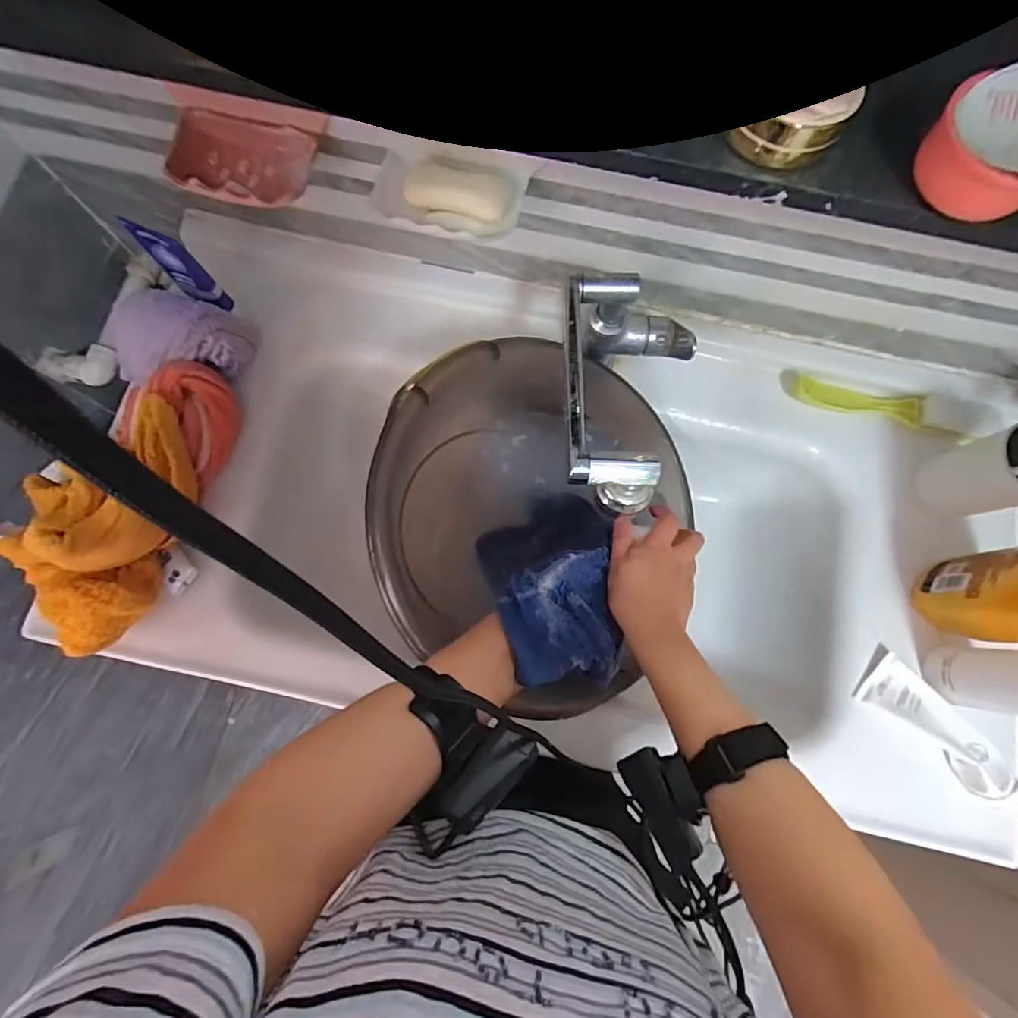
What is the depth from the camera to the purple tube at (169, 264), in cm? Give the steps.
Edges: (118, 218), (232, 310)
Actual span across the view ~ 15.5 cm
Span in pixels = sqrt((232 - 118)**2 + (310 - 218)**2) = 146 px
Focal length ~ 500 px
Depth = focal length * actual span / span in pixels = 500 * 15.5 / 146 = 53.1 cm
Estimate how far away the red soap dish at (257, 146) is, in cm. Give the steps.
Edges: (164, 86), (329, 118)
Actual span across the view ~ 15.1 cm
Span in pixels = sqrt((329 - 164)**2 + (118 - 86)**2) = 168 px
Depth = focal length * actual span / span in pixels = 500 * 15.1 / 168 = 44.9 cm
